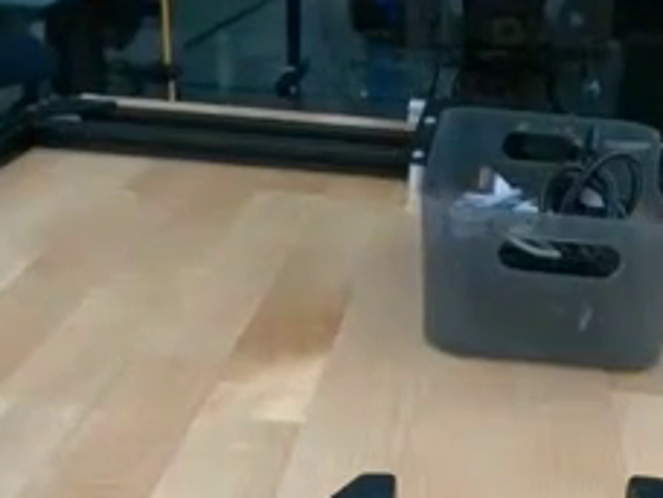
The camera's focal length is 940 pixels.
Give the depth of the surface at (187, 365) relative to the camera. Somewhere near 0.449 m.
Distance of the tray seen at (559, 301) from the lens? Estimated at 0.447 m.
Tell me the distance between the surface at (187, 365) and the tray seen at (559, 301). My estimate is 0.180 m.
What distance is the surface at (7, 330) from the camera at? Around 0.478 m.
